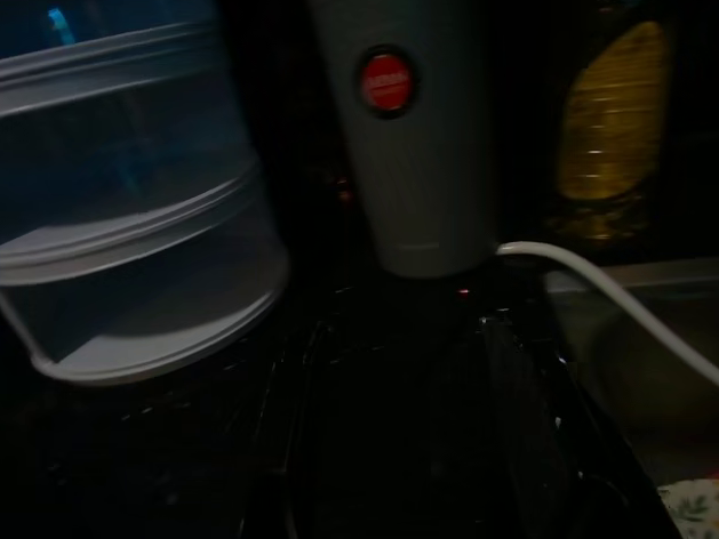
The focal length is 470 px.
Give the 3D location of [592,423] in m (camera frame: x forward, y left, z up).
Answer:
(0.071, -0.036, -0.024)

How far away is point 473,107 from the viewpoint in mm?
328

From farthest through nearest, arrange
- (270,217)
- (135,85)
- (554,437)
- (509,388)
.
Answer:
(270,217) > (135,85) > (509,388) > (554,437)

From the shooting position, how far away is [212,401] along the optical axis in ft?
1.01

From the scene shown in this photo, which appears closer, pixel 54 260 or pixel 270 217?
pixel 54 260

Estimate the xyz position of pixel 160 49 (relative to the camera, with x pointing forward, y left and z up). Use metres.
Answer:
(0.282, 0.121, 0.135)

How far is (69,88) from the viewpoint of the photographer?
0.25 metres

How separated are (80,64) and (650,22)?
1.220 ft

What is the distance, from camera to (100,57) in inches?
10.12

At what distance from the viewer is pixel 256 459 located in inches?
2.66

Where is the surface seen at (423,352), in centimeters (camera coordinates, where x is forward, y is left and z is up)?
(31.2, -4.3, -5.5)

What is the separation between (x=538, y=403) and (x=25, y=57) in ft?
0.97

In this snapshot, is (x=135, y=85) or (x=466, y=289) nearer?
(x=135, y=85)

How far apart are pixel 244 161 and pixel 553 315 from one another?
0.27 meters

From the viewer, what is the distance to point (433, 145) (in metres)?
0.33

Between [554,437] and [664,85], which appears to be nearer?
[554,437]

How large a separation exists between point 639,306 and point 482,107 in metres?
0.19

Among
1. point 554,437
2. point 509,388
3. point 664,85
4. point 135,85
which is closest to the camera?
point 554,437

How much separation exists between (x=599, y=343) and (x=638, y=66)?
0.21 metres

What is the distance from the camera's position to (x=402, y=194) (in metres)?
0.35

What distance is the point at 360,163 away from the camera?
359 mm

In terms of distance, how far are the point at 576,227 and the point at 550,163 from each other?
0.06 meters

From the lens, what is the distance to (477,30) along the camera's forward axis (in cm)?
31.2
